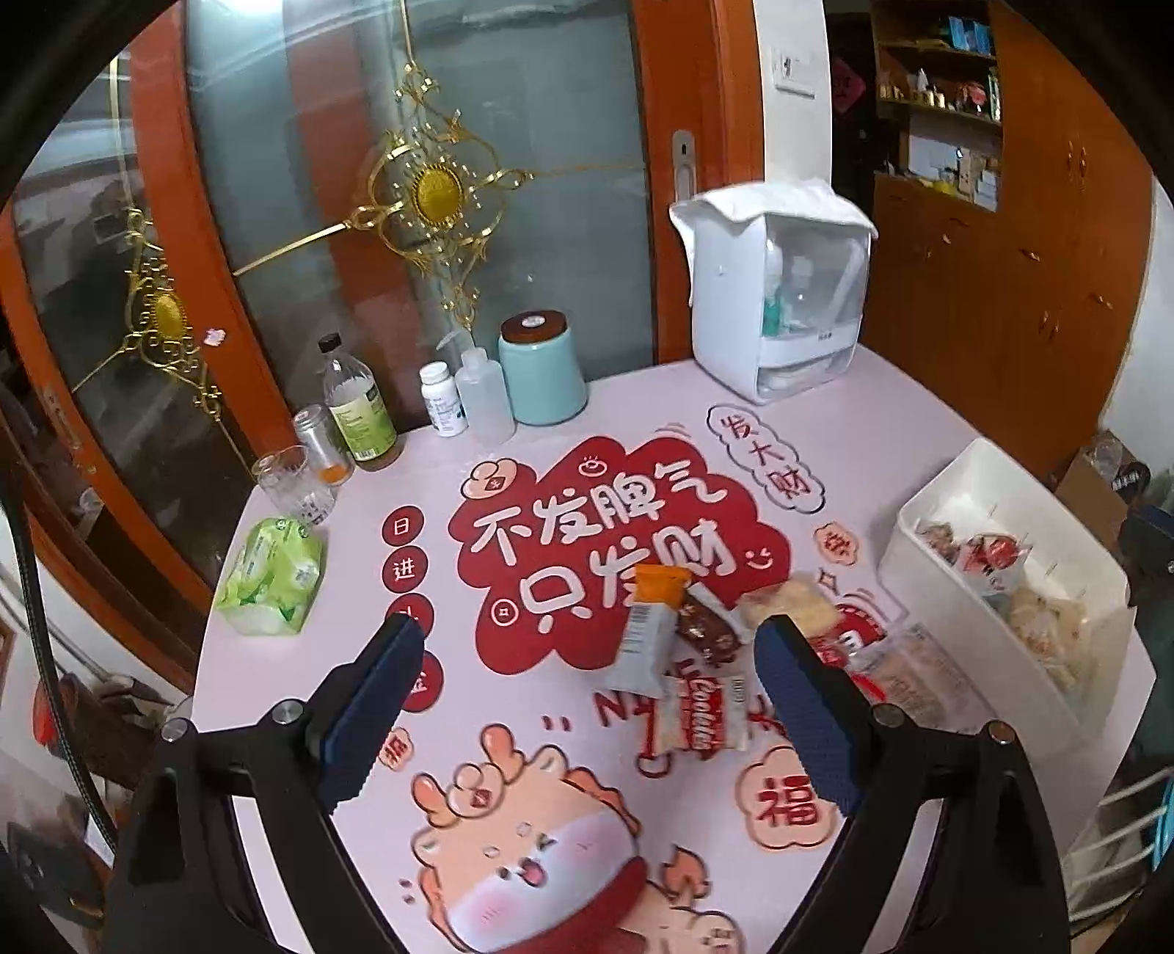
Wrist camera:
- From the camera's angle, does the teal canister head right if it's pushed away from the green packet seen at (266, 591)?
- Yes
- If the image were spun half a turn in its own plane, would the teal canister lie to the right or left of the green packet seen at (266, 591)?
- Left
